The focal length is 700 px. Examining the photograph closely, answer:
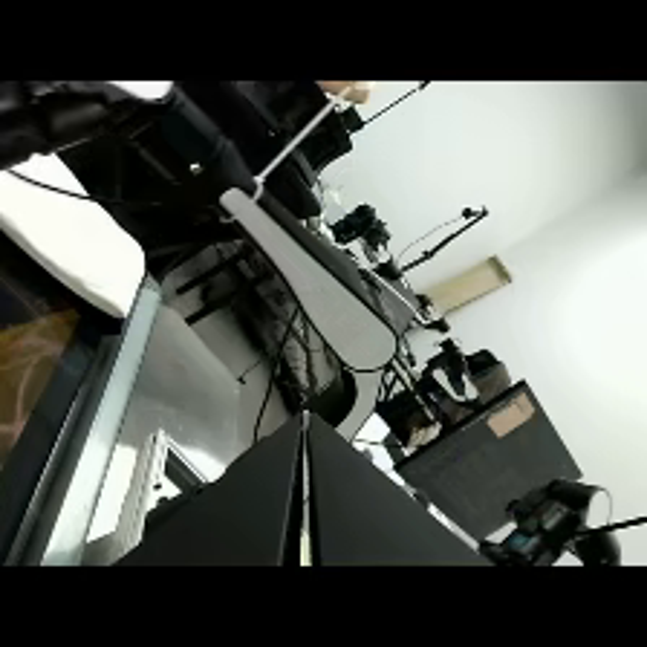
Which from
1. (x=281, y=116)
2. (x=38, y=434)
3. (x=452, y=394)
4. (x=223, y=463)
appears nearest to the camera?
(x=38, y=434)

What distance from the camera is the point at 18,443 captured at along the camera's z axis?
74.0cm

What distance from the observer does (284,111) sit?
1627mm

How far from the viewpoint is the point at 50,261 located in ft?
2.899

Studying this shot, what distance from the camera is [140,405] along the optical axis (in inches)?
39.03

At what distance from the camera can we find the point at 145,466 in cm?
89.8

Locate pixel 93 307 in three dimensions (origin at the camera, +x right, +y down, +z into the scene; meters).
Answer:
(-0.291, -0.038, 0.970)

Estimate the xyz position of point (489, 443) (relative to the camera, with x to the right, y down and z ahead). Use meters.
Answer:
(0.438, 0.255, 1.621)

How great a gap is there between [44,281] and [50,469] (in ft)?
0.935

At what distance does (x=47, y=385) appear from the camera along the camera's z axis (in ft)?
2.740

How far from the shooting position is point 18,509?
690 millimetres

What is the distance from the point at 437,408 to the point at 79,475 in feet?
8.642

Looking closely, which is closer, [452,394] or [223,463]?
[223,463]

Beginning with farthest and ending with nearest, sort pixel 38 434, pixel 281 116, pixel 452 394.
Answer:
pixel 452 394 > pixel 281 116 > pixel 38 434

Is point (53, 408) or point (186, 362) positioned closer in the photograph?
point (53, 408)

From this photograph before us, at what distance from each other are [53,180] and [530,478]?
1.302 m

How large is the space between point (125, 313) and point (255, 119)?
75.1 centimetres

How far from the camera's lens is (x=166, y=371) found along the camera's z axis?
112.3 centimetres

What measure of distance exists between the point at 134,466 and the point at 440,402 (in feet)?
8.181

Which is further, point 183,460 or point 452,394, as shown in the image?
point 452,394

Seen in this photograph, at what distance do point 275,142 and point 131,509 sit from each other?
1.001m

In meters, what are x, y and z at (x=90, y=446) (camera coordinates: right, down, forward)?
(-0.251, 0.133, 0.826)

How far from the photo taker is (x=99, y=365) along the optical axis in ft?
3.145
